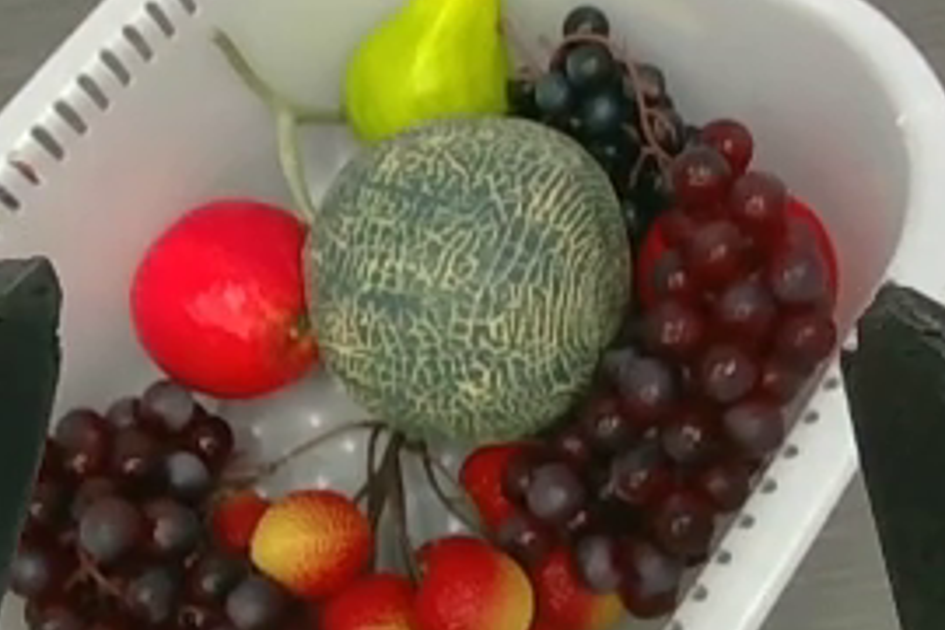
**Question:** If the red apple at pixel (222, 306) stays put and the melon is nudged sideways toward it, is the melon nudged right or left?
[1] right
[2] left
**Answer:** 2

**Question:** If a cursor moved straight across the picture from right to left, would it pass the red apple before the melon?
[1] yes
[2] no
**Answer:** 2

